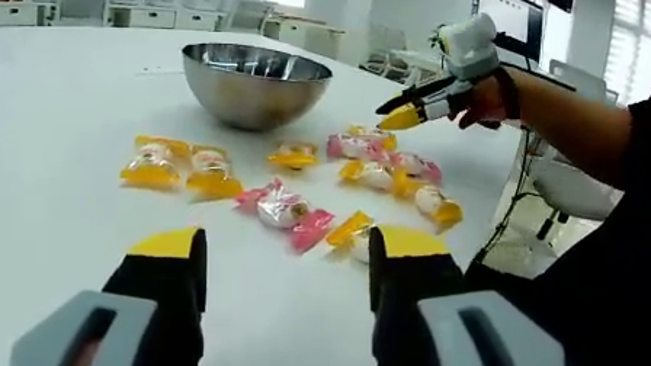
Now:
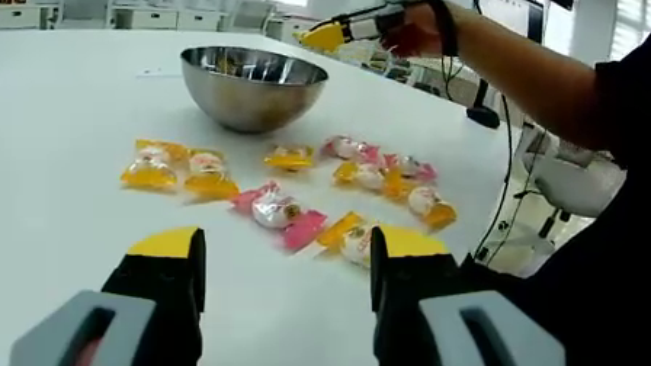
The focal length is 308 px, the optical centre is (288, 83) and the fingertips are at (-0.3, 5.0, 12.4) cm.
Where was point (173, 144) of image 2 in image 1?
[174, 141]
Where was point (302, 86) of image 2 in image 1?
[306, 83]
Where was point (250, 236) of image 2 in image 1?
[256, 235]
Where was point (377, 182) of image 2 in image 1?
[383, 181]
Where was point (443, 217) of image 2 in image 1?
[451, 216]
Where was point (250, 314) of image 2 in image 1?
[253, 314]
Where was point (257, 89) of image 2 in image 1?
[261, 85]
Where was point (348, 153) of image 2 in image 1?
[353, 152]
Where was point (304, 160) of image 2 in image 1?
[309, 158]
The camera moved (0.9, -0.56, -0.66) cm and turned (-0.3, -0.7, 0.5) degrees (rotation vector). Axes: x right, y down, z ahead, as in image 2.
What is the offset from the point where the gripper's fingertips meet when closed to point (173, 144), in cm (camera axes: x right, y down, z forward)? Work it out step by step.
Same point in image 1: (174, 141)
Lens distortion: small
Corrected for the turn = (174, 141) rotated by (0.3, 0.7, -0.5) degrees = (179, 140)
Disparity in x = 179 - 173 = 6 px, too small to triangulate
Depth ~ 30.3 cm
Right of the camera ~ -12.1 cm
Down from the camera ~ 6.4 cm
From the fingertips = (right, down, depth) - fingertips = (-12.1, 6.4, 30.3) - (-0.3, 5.0, 12.4) = (-11.8, 1.4, 17.9) cm
Between the fingers? no
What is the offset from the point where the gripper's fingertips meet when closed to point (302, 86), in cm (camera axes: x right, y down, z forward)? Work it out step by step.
Same point in image 1: (306, 83)
Lens distortion: small
Corrected for the turn = (306, 83) rotated by (0.3, 0.7, -0.5) degrees = (310, 81)
Disparity in x = 310 - 302 = 8 px, too small to triangulate
Depth ~ 33.9 cm
Right of the camera = (x - centre x) * depth / focal length = (302 - 288) * 33.9 / 308 = 1.5 cm
Down from the camera = (y - centre y) * depth / focal length = (86 - 83) * 33.9 / 308 = 0.3 cm
From the fingertips = (right, down, depth) - fingertips = (1.5, 0.3, 33.9) - (-0.3, 5.0, 12.4) = (1.8, -4.7, 21.5) cm
Between the fingers? no
